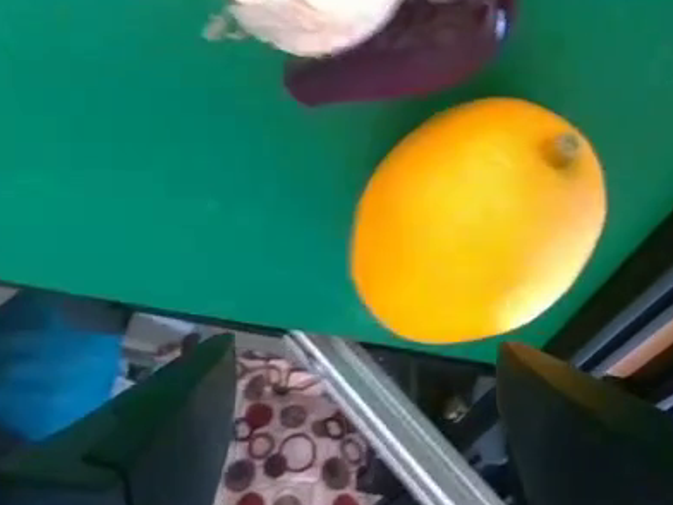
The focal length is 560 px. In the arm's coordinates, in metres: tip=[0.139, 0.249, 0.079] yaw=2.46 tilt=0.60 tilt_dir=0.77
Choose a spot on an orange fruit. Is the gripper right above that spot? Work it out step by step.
Orange fruit: at (483, 201)
Spot straight below the gripper: (380, 190)
Gap right in the picture: about 0.022 m
Gap up in the picture: about 0.009 m
Picture right, in the arm's axes = (cos(yaw), sin(yaw)) = (cos(2.46), sin(2.46)) = (-0.777, 0.630)
Picture up, in the arm's axes = (-sin(yaw), cos(yaw)) = (-0.630, -0.777)
Move = gap right * picture right + gap up * picture up = 0.022 * (-0.777, 0.630) + 0.009 * (-0.630, -0.777) = (-0.023, 0.007) m
Goal = tip + move = (0.139, 0.249) + (-0.023, 0.007) = (0.116, 0.256) m
Distance to move = sqrt((-0.023)^2 + 0.007^2) = 0.024 m
Lined up (within 0.02 m)? 0.024 >= 0.02, so no
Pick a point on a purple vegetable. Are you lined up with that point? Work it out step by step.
Purple vegetable: at (438, 42)
Spot straight below the gripper: (380, 190)
Gap right in the picture: about 0.009 m
Gap up in the picture: about 0.035 m
Picture right, in the arm's axes = (cos(yaw), sin(yaw)) = (cos(2.46), sin(2.46)) = (-0.777, 0.630)
Picture up, in the arm's axes = (-sin(yaw), cos(yaw)) = (-0.630, -0.777)
Move = gap right * picture right + gap up * picture up = 0.009 * (-0.777, 0.630) + 0.035 * (-0.630, -0.777) = (-0.029, -0.022) m
Goal = tip + move = (0.139, 0.249) + (-0.029, -0.022) = (0.110, 0.227) m
Distance to move = sqrt((-0.029)^2 + (-0.022)^2) = 0.036 m
Lined up (within 0.02 m)? 0.036 >= 0.02, so no
